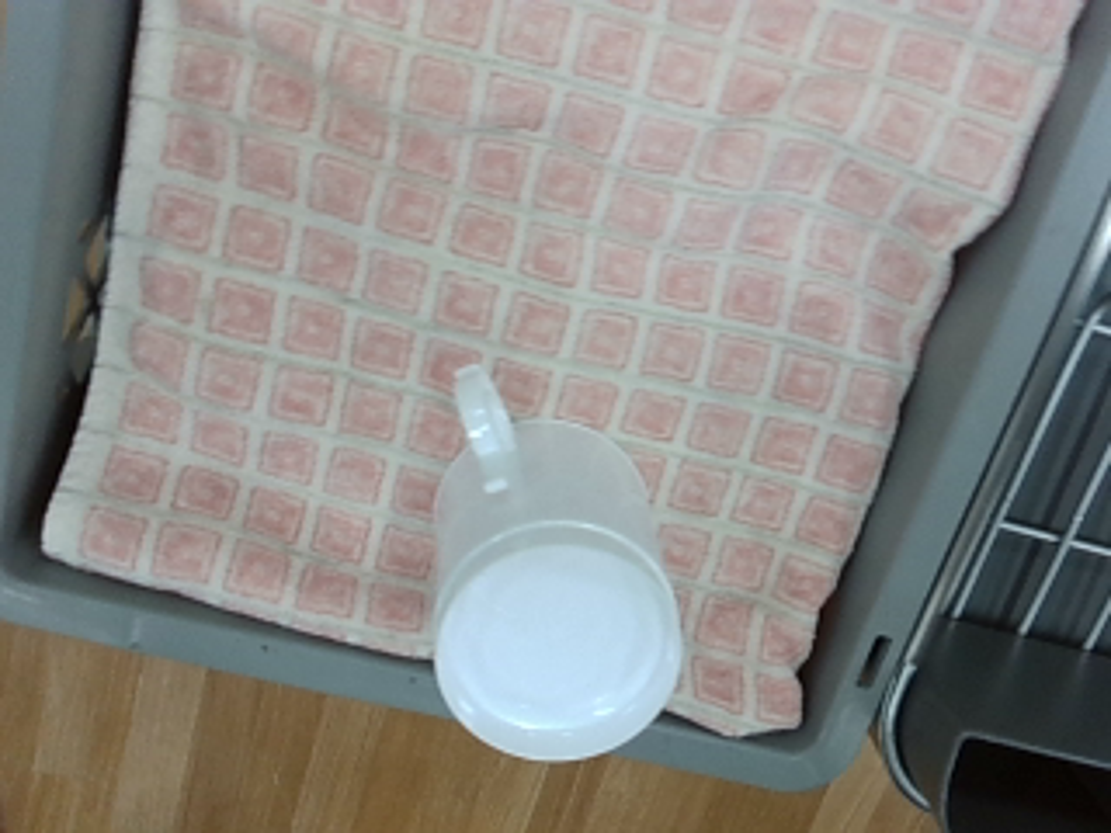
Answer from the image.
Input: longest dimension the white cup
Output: Roughly 104 mm.
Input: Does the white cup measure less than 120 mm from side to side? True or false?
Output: true
